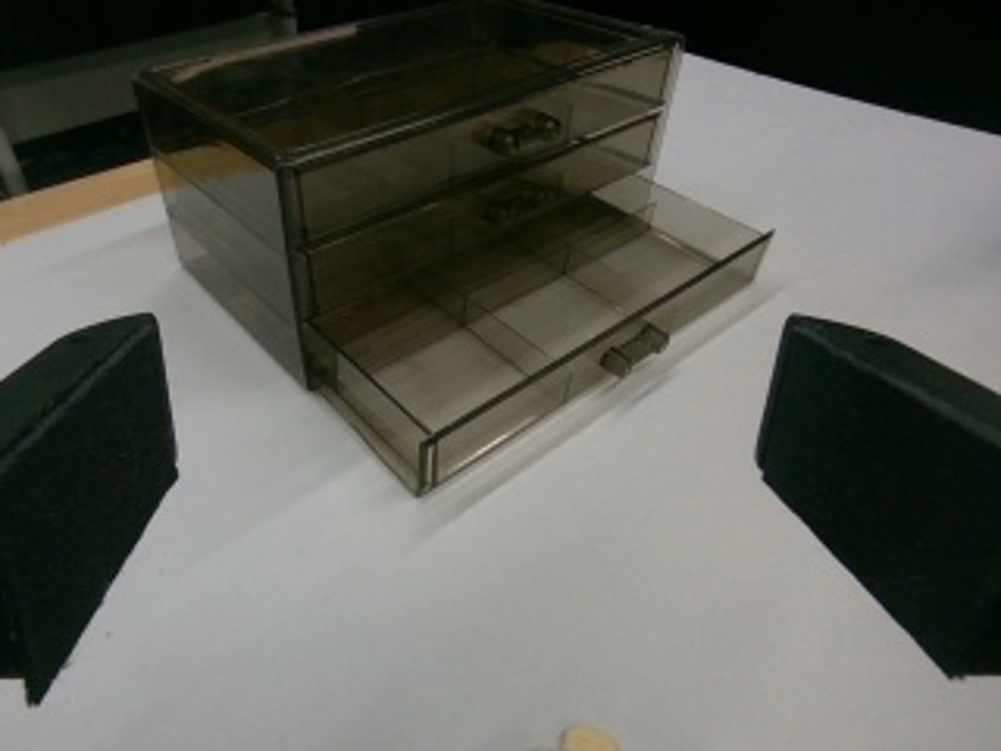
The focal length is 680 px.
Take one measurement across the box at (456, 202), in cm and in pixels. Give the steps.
Real span: about 25.1 cm
Opposite edges: (227, 308), (667, 105)
Span in the image = sqrt((667 - 227)^2 + (308 - 105)^2) = 485 px
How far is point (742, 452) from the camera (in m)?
0.273
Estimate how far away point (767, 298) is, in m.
0.350
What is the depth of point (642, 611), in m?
0.223
